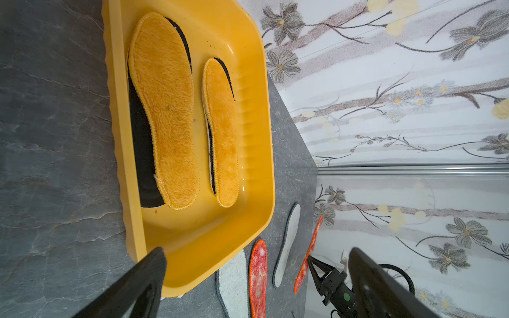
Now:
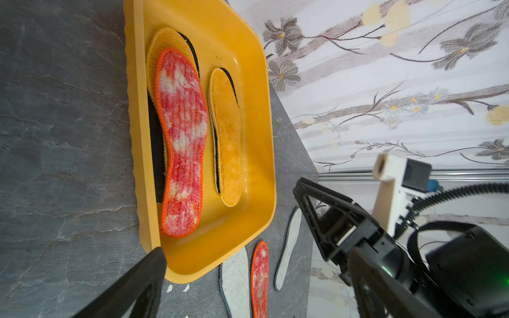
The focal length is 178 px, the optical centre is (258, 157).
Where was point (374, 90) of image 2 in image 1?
[378, 82]
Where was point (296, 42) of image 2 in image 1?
[296, 30]
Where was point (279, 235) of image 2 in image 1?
[278, 232]
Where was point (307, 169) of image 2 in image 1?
[306, 163]
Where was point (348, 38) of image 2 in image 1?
[352, 26]
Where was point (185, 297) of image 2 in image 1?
[180, 303]
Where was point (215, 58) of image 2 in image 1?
[208, 47]
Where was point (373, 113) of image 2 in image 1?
[375, 107]
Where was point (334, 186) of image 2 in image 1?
[333, 180]
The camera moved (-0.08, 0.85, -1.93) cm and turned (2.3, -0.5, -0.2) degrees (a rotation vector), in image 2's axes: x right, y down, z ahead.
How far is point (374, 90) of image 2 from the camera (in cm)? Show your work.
In image 1: (378, 82)
Lens distortion: small
With the camera's turn undone = (378, 82) rotated by (-2.3, 0.5, 0.2) degrees = (379, 90)
Parallax in x = 379 - 374 = 5 px, too small to triangulate
Estimated depth ≈ 53.7 cm
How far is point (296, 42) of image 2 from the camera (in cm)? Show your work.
In image 1: (296, 30)
Lens distortion: small, but non-square pixels can throw off triangulation
Estimated depth ≈ 46.2 cm
